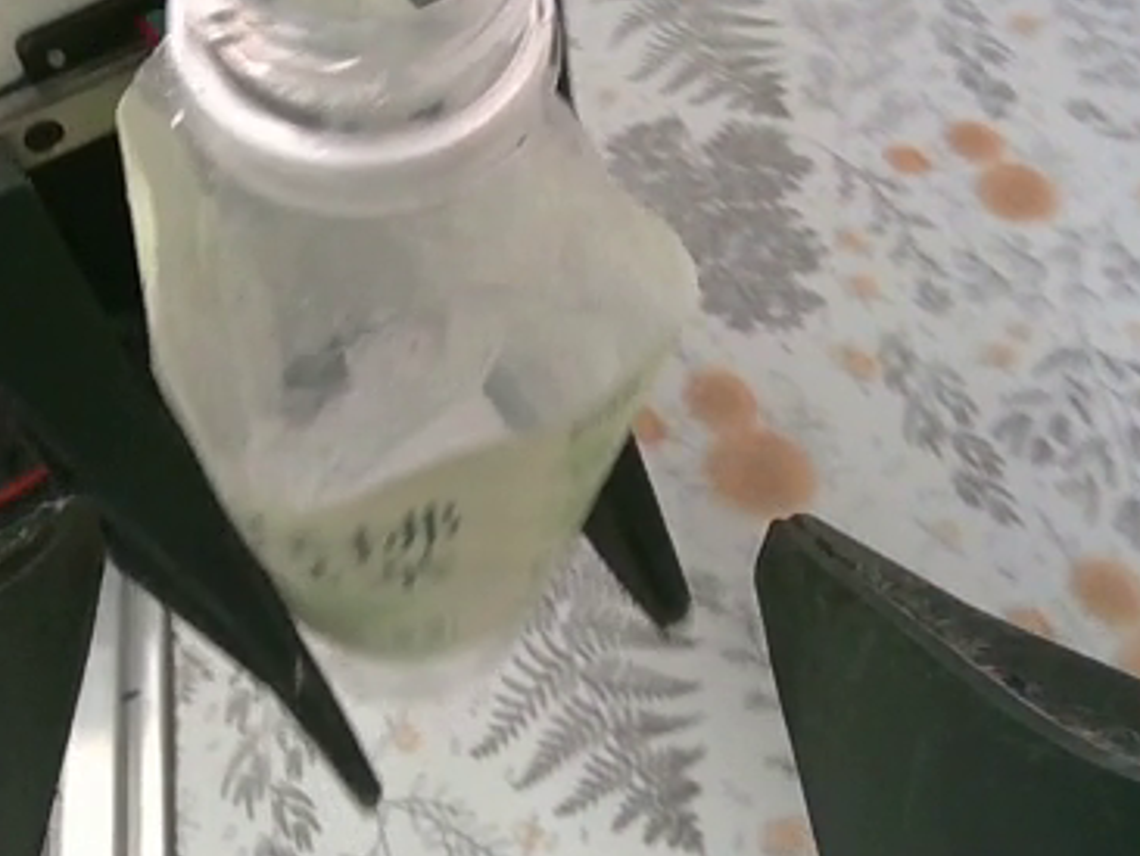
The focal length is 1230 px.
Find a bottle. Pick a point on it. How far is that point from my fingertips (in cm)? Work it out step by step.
Where the fingertips would meet: pixel (424, 535), depth ~ 14.9 cm
Bottle: pixel (415, 306), depth ~ 10.7 cm
Forward = object depth - fingertip depth = 10.7 - 14.9 = -4.2 cm
Right of the fingertips ~ 0.0 cm
Down from the fingertips ~ -2.5 cm
Straight-line distance = sqrt(forward**2 + right**2 + down**2) = sqrt((-4.2)**2 + 0.0**2 + (-2.5)**2) = 4.9 cm
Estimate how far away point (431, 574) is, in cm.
14.0
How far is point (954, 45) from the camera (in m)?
0.685
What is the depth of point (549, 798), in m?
0.451
